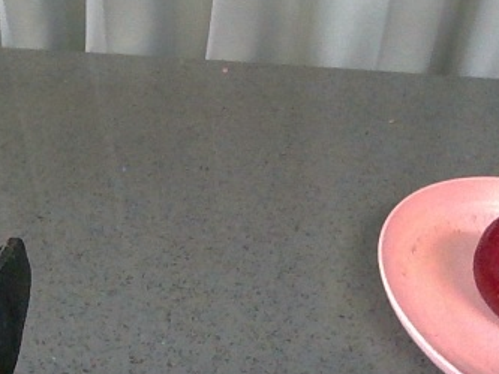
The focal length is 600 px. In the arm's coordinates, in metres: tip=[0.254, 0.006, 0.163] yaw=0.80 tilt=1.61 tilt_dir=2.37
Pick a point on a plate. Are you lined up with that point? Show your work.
Plate: at (430, 234)
Spot straight below the gripper: below the picture
Error right in the picture ~ 0.168 m
Error up in the picture ~ 0.292 m
Picture right, in the arm's axes = (cos(yaw), sin(yaw)) = (cos(0.80), sin(0.80)) = (0.697, 0.717)
Picture up, in the arm's axes = (-sin(yaw), cos(yaw)) = (-0.717, 0.697)
Move = error right * picture right + error up * picture up = 0.168 * (0.697, 0.717) + 0.292 * (-0.717, 0.697) = (-0.092, 0.324) m
Goal = tip + move = (0.254, 0.006) + (-0.092, 0.324) = (0.162, 0.330) m
Length of the move = sqrt((-0.092)**2 + 0.324**2) = 0.337 m
Lined up (within 0.02 m)? 0.337 >= 0.02, so no
